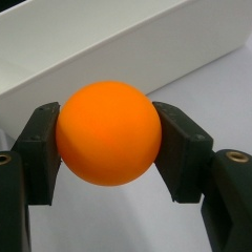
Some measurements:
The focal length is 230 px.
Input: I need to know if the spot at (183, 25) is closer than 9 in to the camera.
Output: Yep.
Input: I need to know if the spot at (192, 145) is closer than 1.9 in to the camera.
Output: Nope.
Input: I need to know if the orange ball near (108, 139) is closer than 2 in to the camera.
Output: Nope.
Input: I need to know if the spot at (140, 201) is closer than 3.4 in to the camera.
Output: Nope.
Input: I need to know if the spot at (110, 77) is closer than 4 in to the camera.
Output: Nope.
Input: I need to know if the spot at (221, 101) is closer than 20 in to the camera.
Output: Yep.
